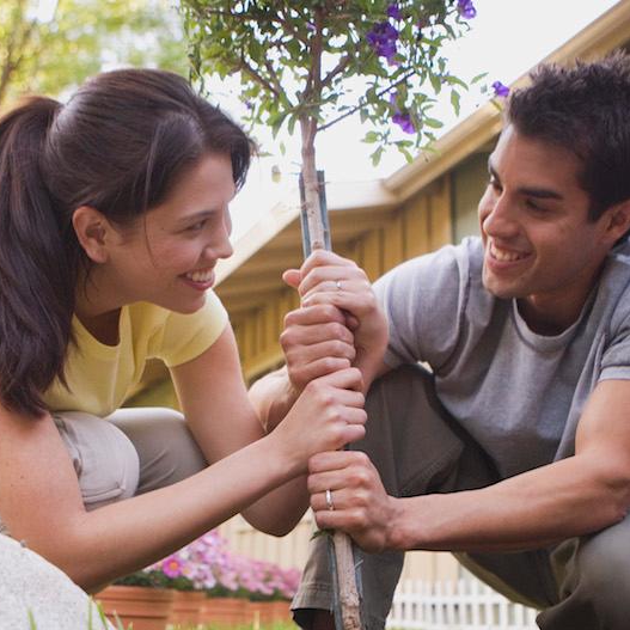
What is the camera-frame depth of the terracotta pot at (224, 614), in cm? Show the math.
Opposite edges: (199, 612), (248, 613)
Physical span across the line of sight: about 31.6 cm
Span in pixels = sqrt((248 - 199)^2 + (613 - 612)^2) = 49 px
Focal length: about 1090 px
Distance from the camera = focal length * physical span / span in pixels = 1090 * 31.6 / 49 = 702.9 cm
